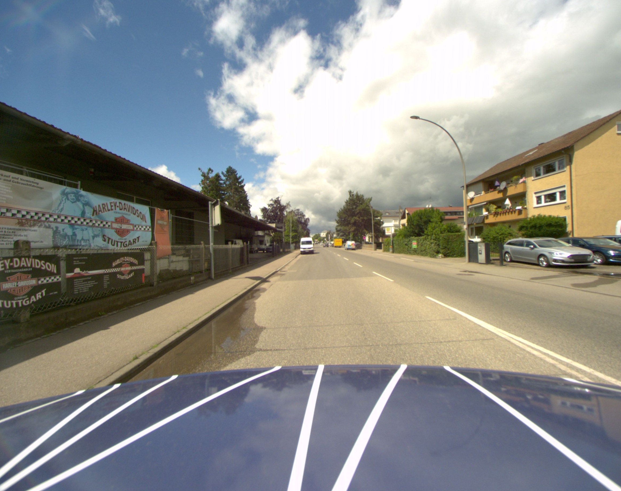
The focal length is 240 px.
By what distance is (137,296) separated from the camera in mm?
6534

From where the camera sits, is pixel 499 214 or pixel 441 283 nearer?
pixel 441 283

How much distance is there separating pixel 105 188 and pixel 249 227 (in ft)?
88.7

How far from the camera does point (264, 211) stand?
258ft

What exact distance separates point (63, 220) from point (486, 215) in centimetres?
3690

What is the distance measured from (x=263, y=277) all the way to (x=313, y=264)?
830cm

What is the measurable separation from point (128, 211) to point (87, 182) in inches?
218

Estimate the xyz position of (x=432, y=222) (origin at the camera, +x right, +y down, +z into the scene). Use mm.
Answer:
(11670, -2160, 22597)

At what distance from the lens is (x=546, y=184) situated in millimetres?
22080

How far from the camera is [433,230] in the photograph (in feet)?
67.2

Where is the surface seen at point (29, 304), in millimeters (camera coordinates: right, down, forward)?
(-4377, 917, 4056)

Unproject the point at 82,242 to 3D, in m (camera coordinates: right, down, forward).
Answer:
(-5.41, -0.06, 6.11)

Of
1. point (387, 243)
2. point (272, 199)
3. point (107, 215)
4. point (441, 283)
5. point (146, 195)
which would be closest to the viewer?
point (107, 215)

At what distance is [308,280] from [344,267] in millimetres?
4943

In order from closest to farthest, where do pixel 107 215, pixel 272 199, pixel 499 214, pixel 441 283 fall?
pixel 107 215 < pixel 441 283 < pixel 499 214 < pixel 272 199

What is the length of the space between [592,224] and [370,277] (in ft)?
75.8

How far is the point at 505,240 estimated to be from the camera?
24636mm

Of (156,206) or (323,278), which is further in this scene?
(156,206)

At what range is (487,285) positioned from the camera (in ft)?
28.1

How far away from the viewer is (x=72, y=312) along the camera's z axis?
5629mm

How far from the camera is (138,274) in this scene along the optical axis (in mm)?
6423

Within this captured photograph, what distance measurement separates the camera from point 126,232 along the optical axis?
24.5 ft
